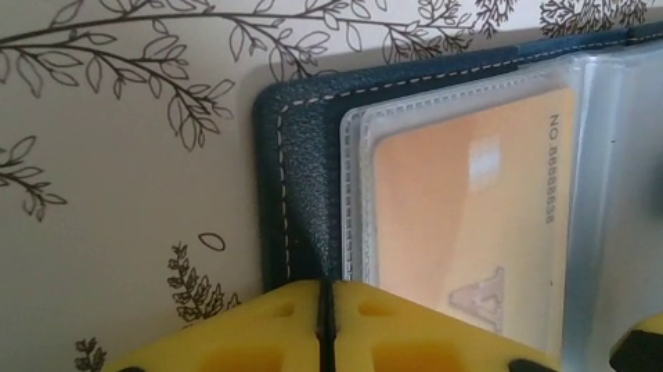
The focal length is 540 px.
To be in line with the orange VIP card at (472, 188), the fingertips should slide 2.8 cm right.
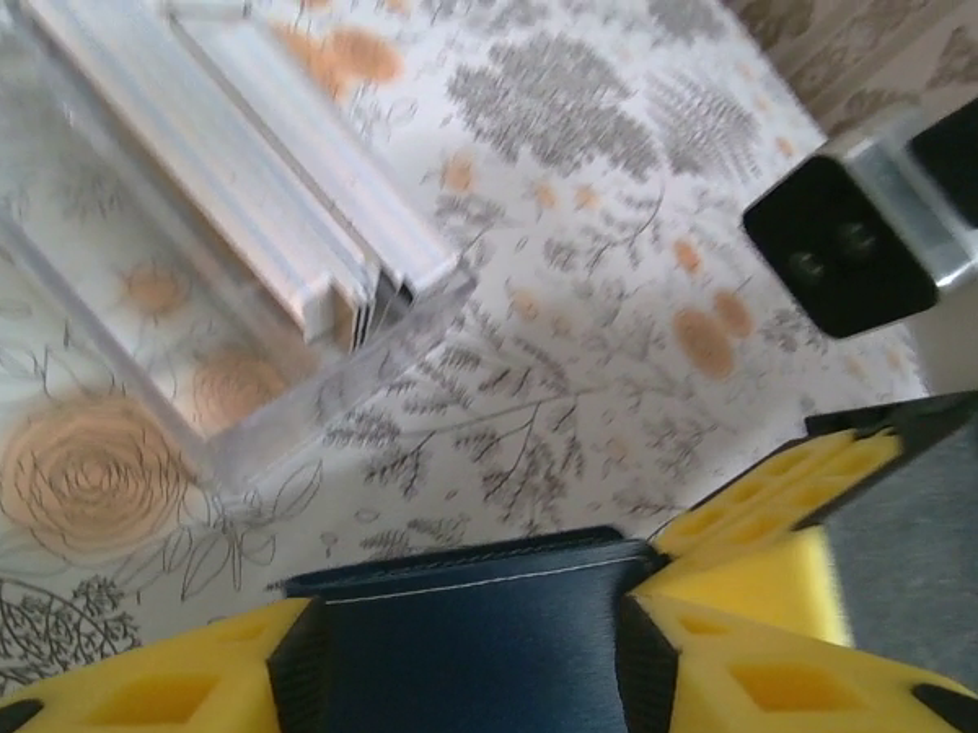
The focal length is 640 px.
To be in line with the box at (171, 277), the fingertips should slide 8.6 cm left.
